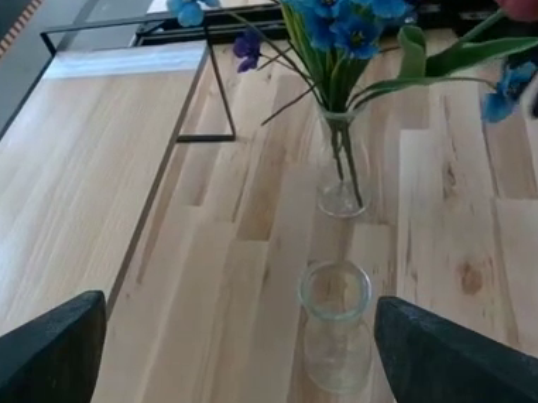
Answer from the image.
Question: Coming at the green leaf located at (462, 57) from the same side as the vase located at (333, 290): is that the left or right in the camera image?
A: right B: left
Answer: B: left

Question: Which way should the wrist shift in the image, left or right, to go from hovering above the green leaf located at (462, 57) to hovering above the vase located at (333, 290)?
A: right B: left
Answer: B: left

Question: Were the photo printed and hung upside down on a wall, which of the vase located at (333, 290) or the green leaf located at (462, 57) would be seen nearer the floor?
A: the green leaf B: the vase
Answer: A: the green leaf

